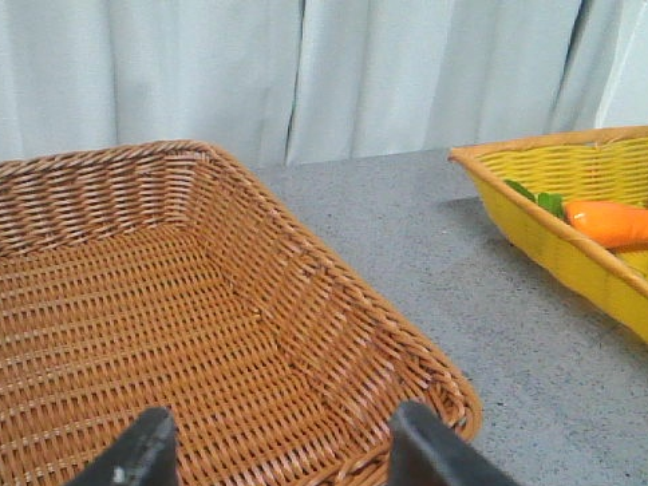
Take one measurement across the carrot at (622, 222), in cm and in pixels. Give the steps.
Real size ≈ 3.3 cm
Edge pixels: (619, 246), (625, 205)
Apparent size = √((625 - 619)² + (246 - 205)²) = 41 px
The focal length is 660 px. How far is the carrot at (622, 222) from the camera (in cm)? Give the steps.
Depth = focal length × real size / apparent size = 660 × 3.3 / 41 = 53.1 cm
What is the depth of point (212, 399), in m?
0.363
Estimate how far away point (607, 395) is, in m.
0.411
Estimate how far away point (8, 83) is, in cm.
51.6
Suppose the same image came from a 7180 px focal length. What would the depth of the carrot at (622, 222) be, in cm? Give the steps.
Depth = focal length × real size / apparent size = 7180 × 3.3 / 41 = 577.9 cm
